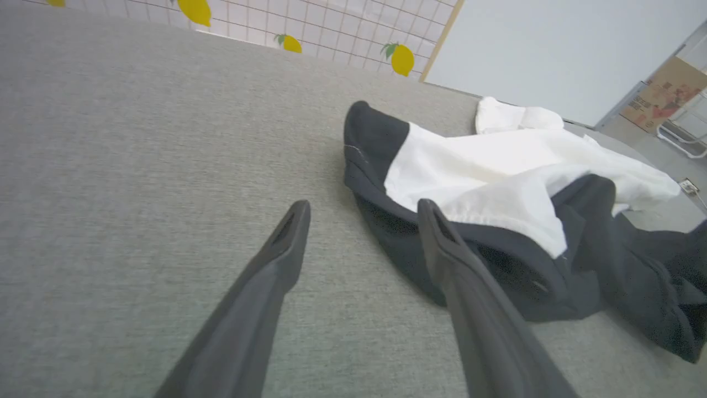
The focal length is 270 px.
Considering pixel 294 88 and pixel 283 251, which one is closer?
pixel 283 251

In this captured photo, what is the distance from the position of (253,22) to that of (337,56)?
248 millimetres

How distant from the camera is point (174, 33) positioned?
0.897 feet

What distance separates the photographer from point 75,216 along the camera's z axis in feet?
0.419

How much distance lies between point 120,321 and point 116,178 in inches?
3.16

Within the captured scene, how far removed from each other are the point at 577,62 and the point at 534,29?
1.039ft

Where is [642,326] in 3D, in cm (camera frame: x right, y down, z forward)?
(20.7, 9.9, 18.0)

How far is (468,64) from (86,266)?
1263 millimetres

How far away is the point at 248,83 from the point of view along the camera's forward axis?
240mm

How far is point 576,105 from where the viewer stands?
4.358 ft

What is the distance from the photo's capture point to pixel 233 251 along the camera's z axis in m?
0.140

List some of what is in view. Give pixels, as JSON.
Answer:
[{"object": "garment", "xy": [497, 177]}]

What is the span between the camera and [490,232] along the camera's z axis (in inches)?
5.61

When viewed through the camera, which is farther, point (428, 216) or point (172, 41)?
point (172, 41)

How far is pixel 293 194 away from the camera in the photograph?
0.568ft

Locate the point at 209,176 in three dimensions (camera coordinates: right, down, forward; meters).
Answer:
(-0.088, -0.008, 0.164)

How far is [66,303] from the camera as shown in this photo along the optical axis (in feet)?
0.348

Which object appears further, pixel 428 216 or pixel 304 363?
pixel 304 363
